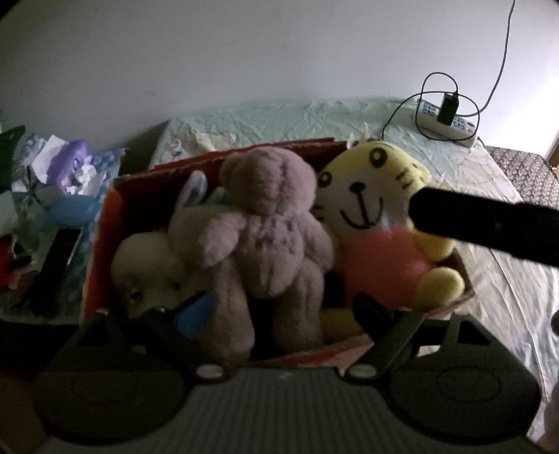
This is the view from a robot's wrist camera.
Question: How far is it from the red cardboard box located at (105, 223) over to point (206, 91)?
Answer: About 441 millimeters.

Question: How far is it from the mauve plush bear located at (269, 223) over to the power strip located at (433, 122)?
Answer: About 533 millimeters.

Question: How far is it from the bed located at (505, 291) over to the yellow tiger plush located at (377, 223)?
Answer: About 287 millimeters.

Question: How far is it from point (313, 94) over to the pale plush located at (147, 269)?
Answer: About 543 millimeters.

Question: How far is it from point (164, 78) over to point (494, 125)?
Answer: About 1034 millimeters.

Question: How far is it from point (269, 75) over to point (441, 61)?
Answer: About 453 millimeters.

